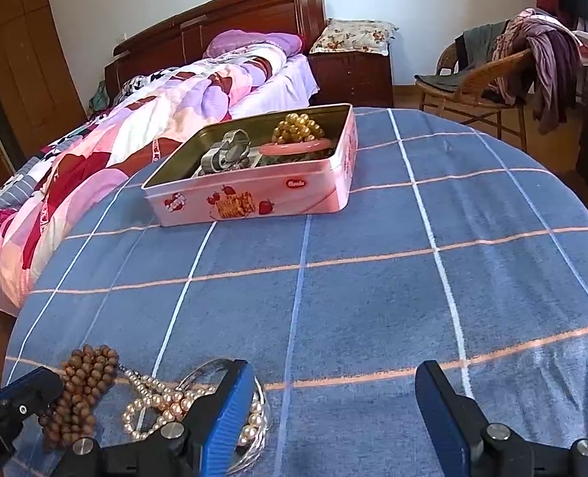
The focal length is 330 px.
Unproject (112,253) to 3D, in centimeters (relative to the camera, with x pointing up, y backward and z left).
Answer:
(-0.9, -30.8, 19.4)

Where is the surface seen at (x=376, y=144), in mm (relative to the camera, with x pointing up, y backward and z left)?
(106, -341, -88)

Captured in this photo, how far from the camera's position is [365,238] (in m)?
0.231

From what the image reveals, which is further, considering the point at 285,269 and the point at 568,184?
the point at 568,184

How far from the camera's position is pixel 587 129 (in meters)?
0.994

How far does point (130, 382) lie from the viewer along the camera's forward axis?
0.176 metres

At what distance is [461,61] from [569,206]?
54.06 inches

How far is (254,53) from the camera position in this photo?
61.40 inches

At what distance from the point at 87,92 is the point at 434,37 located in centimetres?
332.4

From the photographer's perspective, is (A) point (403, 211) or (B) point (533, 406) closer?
(B) point (533, 406)

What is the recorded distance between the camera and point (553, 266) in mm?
157

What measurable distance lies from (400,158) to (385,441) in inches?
10.28

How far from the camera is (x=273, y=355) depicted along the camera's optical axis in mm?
173

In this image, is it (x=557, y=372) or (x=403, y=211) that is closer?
(x=557, y=372)

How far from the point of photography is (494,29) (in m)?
1.017

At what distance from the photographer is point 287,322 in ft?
0.621

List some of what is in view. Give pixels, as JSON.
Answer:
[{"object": "pearl necklace", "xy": [160, 403]}]

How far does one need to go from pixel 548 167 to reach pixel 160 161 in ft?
5.405
